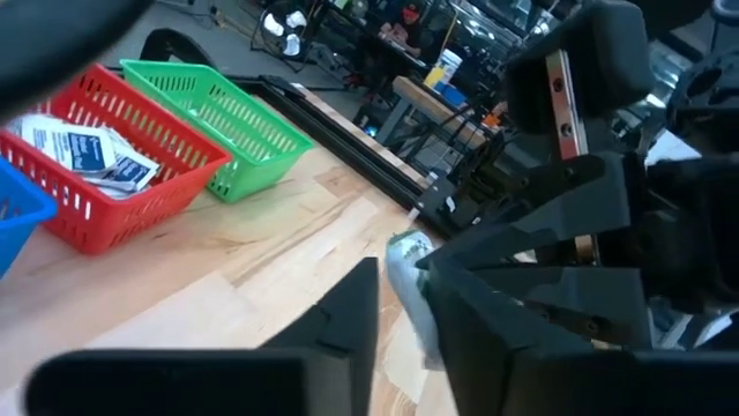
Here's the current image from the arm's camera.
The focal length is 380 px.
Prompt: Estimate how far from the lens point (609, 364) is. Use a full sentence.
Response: Measured from the camera, point (609, 364) is 3.9 centimeters away.

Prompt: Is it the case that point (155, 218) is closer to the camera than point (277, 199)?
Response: Yes

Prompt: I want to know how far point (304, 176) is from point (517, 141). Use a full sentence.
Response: A straight line from point (304, 176) to point (517, 141) would be 27.1 centimeters long.

